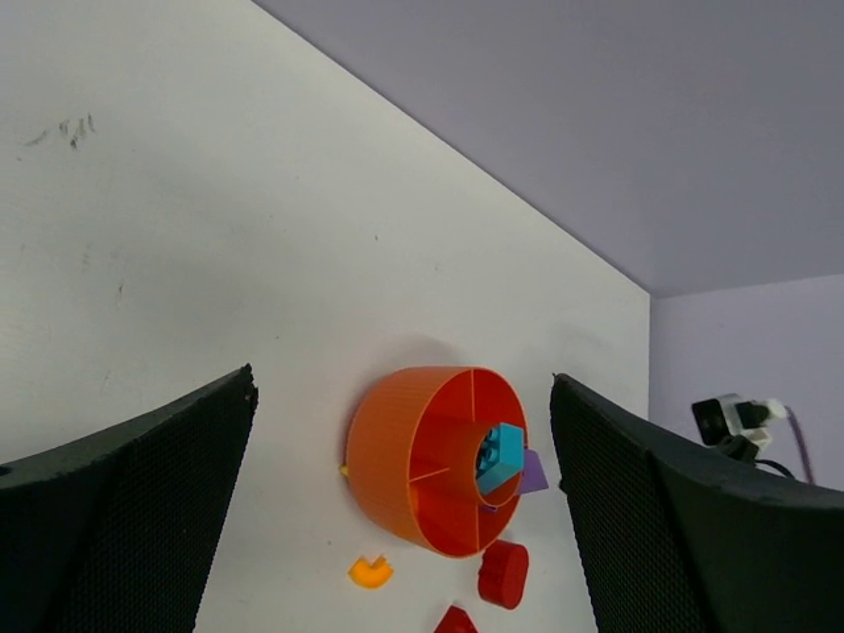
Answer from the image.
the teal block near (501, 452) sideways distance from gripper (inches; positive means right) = +2.4
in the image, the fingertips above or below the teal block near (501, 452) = above
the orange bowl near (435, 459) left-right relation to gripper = right
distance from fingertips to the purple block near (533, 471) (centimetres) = 32.2
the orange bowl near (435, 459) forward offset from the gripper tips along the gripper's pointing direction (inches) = 3.5
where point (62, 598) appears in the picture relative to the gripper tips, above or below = below
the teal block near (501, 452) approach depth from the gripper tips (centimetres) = 7.7
